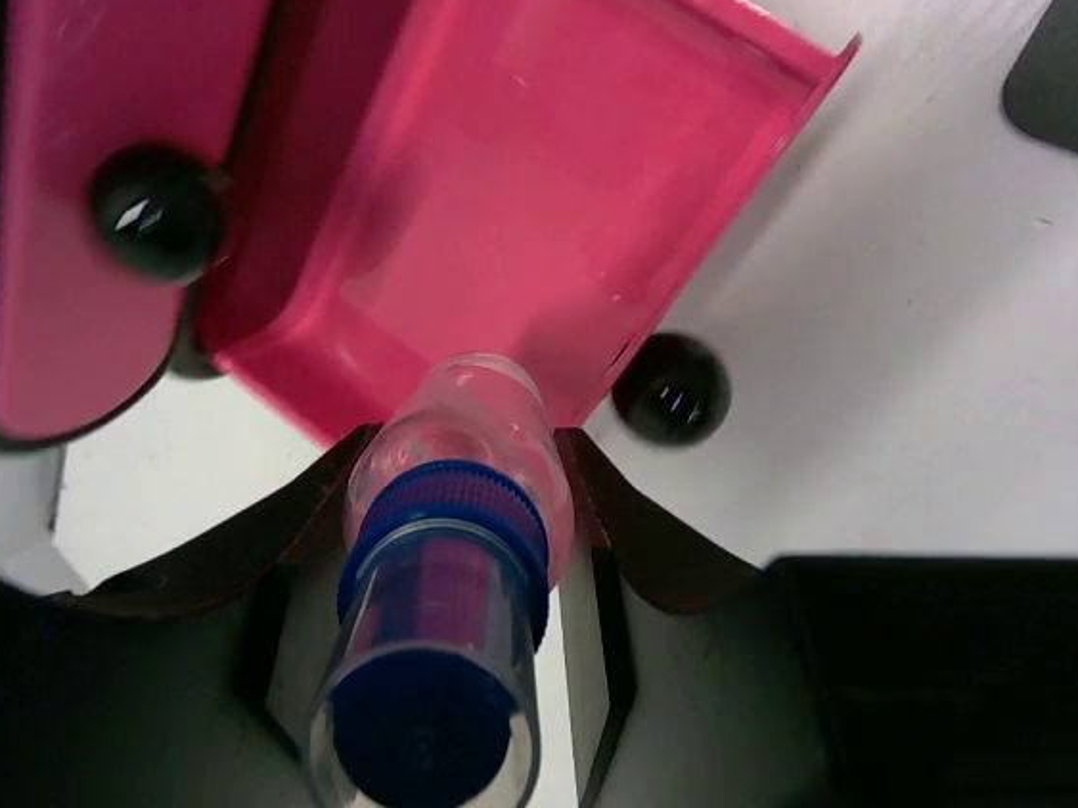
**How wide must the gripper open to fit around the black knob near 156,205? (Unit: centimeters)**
Roughly 2.4 centimetres.

